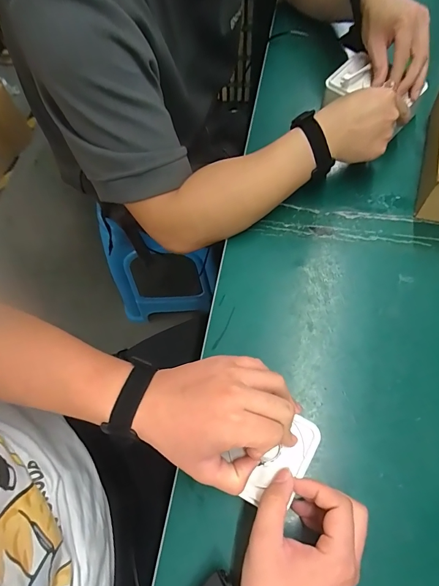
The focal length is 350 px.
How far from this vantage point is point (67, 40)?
1.291ft

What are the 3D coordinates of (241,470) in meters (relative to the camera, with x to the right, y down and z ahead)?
(0.021, 0.166, 0.303)

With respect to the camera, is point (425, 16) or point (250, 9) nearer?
point (425, 16)

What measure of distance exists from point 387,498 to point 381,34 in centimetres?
59.0

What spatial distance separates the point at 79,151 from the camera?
0.468 m

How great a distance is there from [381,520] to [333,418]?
0.112 m

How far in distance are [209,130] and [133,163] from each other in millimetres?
311

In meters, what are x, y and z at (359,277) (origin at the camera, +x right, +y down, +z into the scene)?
(0.184, -0.013, 0.462)

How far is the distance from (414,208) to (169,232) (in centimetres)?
33.9

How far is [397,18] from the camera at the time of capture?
497 millimetres

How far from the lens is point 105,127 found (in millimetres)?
430

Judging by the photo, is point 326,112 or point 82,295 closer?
point 326,112

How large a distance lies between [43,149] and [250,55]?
1051mm

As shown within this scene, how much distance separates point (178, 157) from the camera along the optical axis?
1.506ft

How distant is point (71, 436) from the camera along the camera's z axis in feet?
1.429

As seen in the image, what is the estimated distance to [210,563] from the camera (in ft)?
1.070

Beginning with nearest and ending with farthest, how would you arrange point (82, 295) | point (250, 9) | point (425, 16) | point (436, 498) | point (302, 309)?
point (436, 498) < point (302, 309) < point (425, 16) < point (250, 9) < point (82, 295)

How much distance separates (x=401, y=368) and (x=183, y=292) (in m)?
0.760

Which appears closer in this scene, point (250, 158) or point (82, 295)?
point (250, 158)

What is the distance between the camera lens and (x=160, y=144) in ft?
1.453

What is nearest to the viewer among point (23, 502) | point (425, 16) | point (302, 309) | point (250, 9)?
point (23, 502)

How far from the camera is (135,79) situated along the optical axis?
422 mm

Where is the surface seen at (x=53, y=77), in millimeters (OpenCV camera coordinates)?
(-175, -221, 418)
